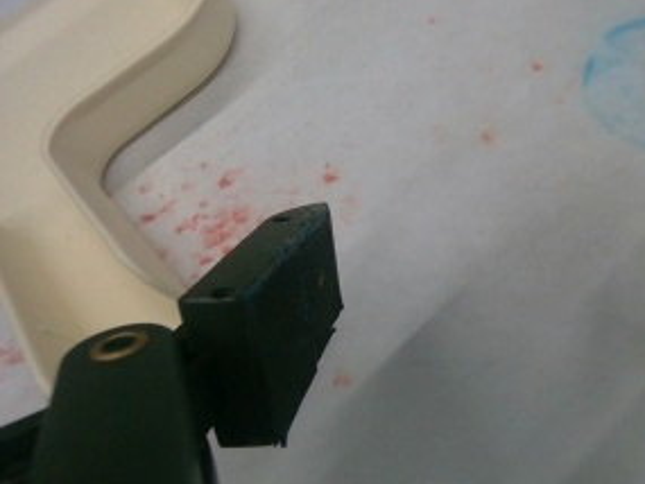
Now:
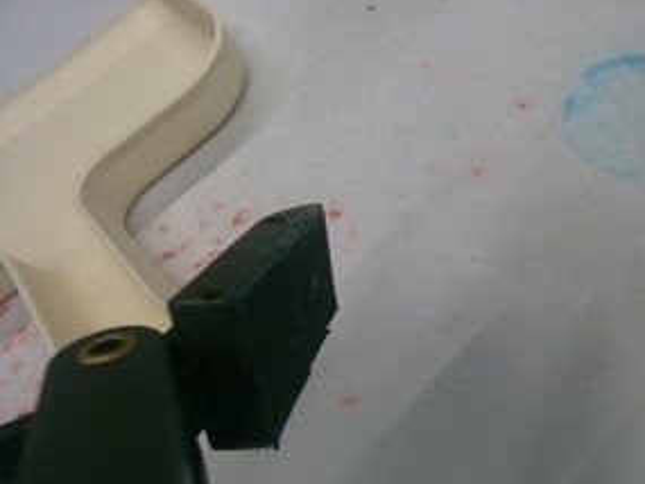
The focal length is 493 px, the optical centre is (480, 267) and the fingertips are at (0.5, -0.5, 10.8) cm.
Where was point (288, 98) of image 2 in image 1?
[282, 52]
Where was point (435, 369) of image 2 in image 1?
[436, 349]
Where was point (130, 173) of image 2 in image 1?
[107, 126]
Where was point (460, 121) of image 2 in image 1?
[469, 81]
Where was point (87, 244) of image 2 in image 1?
[59, 203]
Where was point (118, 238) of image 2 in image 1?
[93, 199]
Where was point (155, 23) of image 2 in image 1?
out of view
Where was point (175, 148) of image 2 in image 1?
[157, 101]
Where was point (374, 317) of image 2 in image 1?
[371, 291]
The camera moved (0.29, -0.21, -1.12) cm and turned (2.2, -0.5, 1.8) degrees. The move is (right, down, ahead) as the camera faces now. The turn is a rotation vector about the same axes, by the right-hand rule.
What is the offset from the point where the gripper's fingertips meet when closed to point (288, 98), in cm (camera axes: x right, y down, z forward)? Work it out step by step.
Match in image 1: (282, 52)
Lens distortion: small
Without the rotation = (282, 52) rotated by (-2.2, 0.5, -1.8) degrees = (284, 81)
Parallax in y = 81 − 98 = -17 px
Pixels from centre = 81 − 267 = -186 px
Depth = (focal length × move down − pixels from centre × move ahead) / parallax = (493 × (-0.21) − (-186) × (-1.12)) / (-17) = (-103.53 − 208.32) / (-17) = -311.85 / (-17) = 18.3 cm
Right of the camera = (x − centre x) × depth / focal length = (288 − 480) × 18.3 / 493 = -7.1 cm
Down from the camera = (y − centre y) × depth / focal length = (98 − 267) × 18.3 / 493 = -6.3 cm
Offset = (right, down, depth) − fingertips = (-7.1, -6.3, 18.3) − (0.5, -0.5, 10.8) = (-7.6, -5.8, 7.5) cm
Is that point where the fingertips would close? no
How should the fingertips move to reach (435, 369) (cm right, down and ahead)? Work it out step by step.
Match in image 1: (436, 349)
Lens distortion: small
Without the rotation = (436, 349) rotated by (-2.2, 0.5, -1.8) degrees = (443, 370)
Parallax in x = 443 − 435 = 8 px, too small to triangulate
Depth by eye ≈ 12.6 cm
Right of the camera = (x − centre x) × depth / focal length = (435 − 480) × 12.6 / 493 = -1.2 cm
Down from the camera = (y − centre y) × depth / focal length = (369 − 267) × 12.6 / 493 = 2.6 cm
Offset = (right, down, depth) − fingertips = (-1.2, 2.6, 12.6) − (0.5, -0.5, 10.8) = (-1.7, 3.1, 1.8) cm
Is that point where the fingertips would close? no
